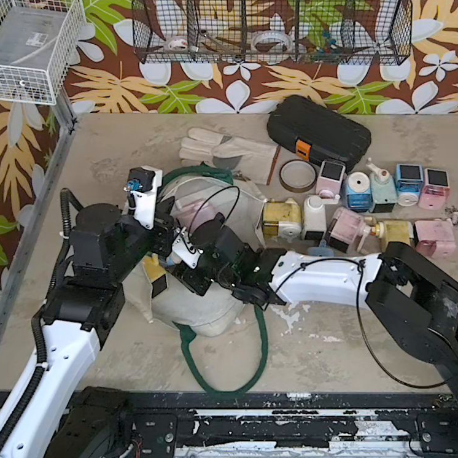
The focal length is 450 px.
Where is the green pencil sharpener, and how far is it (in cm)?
(384, 201), 100.0 cm
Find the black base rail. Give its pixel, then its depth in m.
(227, 426), 0.774 m
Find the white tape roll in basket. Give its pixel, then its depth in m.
(267, 40), 1.004 m
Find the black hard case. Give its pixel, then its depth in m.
(315, 131), 1.129 m
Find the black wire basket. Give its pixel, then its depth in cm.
(260, 13), 99.5 cm
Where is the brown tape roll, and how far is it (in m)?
(296, 175), 1.111 m
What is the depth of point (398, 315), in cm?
51.7
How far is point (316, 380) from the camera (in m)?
0.821
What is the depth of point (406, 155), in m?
1.158
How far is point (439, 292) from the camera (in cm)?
55.0
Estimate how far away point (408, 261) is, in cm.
55.3
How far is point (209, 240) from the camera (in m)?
0.697
